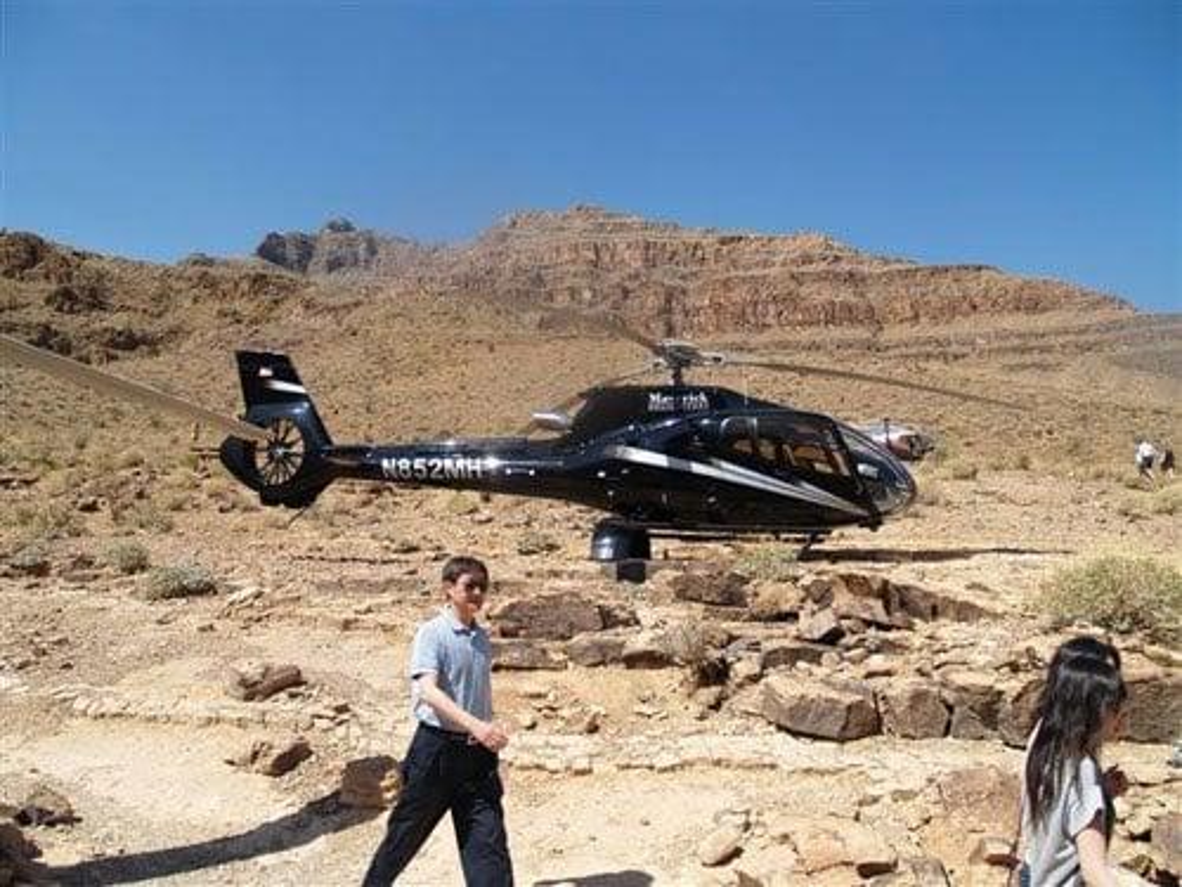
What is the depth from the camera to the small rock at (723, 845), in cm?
624.2
